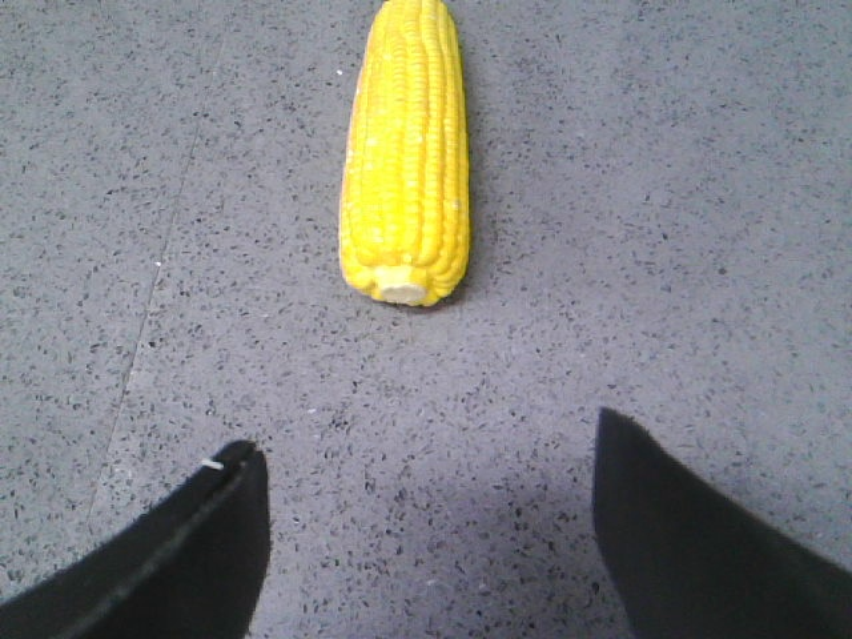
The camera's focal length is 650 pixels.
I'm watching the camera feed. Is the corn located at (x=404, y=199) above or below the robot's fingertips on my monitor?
In the picture, the corn located at (x=404, y=199) is above the robot's fingertips.
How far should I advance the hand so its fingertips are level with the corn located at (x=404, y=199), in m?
To be level with the corn located at (x=404, y=199), the gripper must still advance 0.143 m.
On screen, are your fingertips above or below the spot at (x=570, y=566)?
The fingertips appear above the spot at (x=570, y=566) in the shot.
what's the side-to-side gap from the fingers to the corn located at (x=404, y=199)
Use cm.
Centering the tool tip on the corn located at (x=404, y=199) calls for a sideways translation of 1.1 cm to the left.
